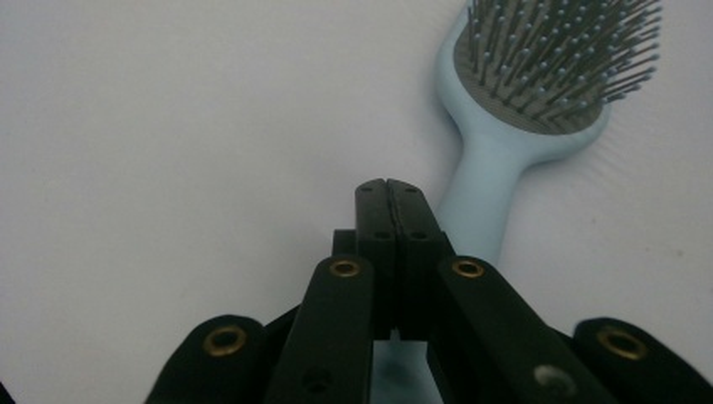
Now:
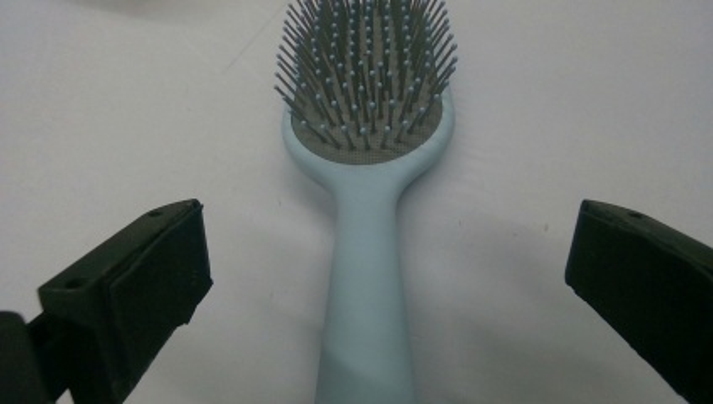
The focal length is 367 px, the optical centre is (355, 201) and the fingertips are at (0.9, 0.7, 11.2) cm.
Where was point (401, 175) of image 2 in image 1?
[538, 150]
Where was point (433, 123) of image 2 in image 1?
[589, 119]
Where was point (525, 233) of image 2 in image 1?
[658, 251]
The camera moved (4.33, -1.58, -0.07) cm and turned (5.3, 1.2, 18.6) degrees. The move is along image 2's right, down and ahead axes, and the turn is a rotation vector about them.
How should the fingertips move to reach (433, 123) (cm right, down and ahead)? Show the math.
Match in image 1: (589, 119)
Lens distortion: small
Without the rotation = (589, 119) rotated by (-5.3, -1.2, -18.6) degrees = (541, 88)
Disparity in x = 541 - 433 = 108 px
Pixels from centre = 541 - 355 = 186 px
Depth = (focal length * move right - pixels from centre * move ahead) / disparity = (367 * 4.33 - 186 * (-0.07)) / 108 = (1589.11 - (-13.02)) / 108 = 1602.13 / 108 = 14.8 cm
Right of the camera = (x - centre x) * depth / focal length = (433 - 355) * 14.8 / 367 = 3.1 cm
Down from the camera = (y - centre y) * depth / focal length = (123 - 201) * 14.8 / 367 = -3.1 cm
From the fingertips = (right, down, depth) - fingertips = (3.1, -3.1, 14.8) - (0.9, 0.7, 11.2) = (2.2, -3.8, 3.6) cm
Between the fingers? no
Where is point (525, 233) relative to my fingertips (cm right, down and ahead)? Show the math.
Match in image 1: (658, 251)
Lens distortion: small
Without the rotation = (658, 251) rotated by (-5.3, -1.2, -18.6) degrees = (652, 187)
Disparity in x = 652 - 525 = 127 px
Pixels from centre = 652 - 355 = 297 px
Depth = (focal length * move right - pixels from centre * move ahead) / disparity = (367 * 4.33 - 297 * (-0.07)) / 127 = (1589.11 - (-20.79)) / 127 = 1609.9 / 127 = 12.7 cm
Right of the camera = (x - centre x) * depth / focal length = (525 - 355) * 12.7 / 367 = 5.9 cm
Down from the camera = (y - centre y) * depth / focal length = (233 - 201) * 12.7 / 367 = 1.1 cm
From the fingertips = (right, down, depth) - fingertips = (5.9, 1.1, 12.7) - (0.9, 0.7, 11.2) = (5.0, 0.4, 1.5) cm
Between the fingers? no
